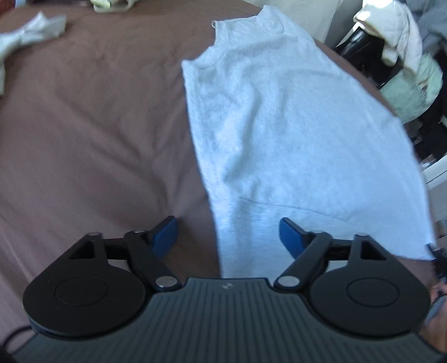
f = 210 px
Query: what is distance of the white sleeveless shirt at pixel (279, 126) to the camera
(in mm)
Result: 254 millimeters
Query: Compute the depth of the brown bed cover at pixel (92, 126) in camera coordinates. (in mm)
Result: 164 millimeters
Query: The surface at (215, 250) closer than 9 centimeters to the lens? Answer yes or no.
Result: no
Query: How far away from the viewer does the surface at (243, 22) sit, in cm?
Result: 34.4 centimeters
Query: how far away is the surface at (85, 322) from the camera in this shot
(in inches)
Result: 1.4 inches
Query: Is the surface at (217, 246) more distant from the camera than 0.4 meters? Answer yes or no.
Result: no
